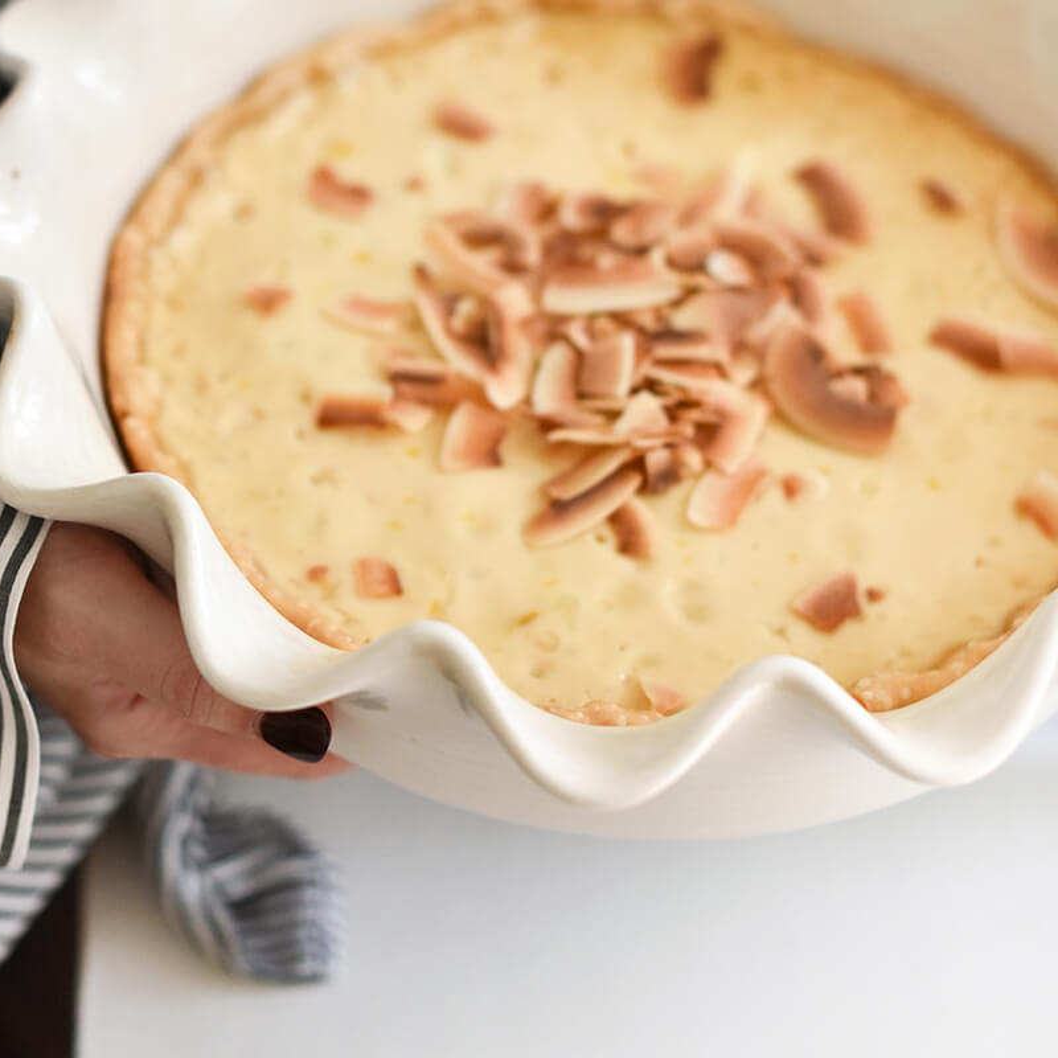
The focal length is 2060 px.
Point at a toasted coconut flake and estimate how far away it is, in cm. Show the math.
Position in the image: (820, 396)
Opposite edges: (770, 345), (882, 451)
Span in pixels = √((882 - 770)² + (451 - 345)²) = 154 px
Actual span ≈ 3.6 cm
Depth = focal length × actual span / span in pixels = 2060 × 3.6 / 154 = 48.2 cm
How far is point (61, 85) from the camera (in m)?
0.51
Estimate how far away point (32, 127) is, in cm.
49.6
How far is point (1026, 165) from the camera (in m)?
0.55
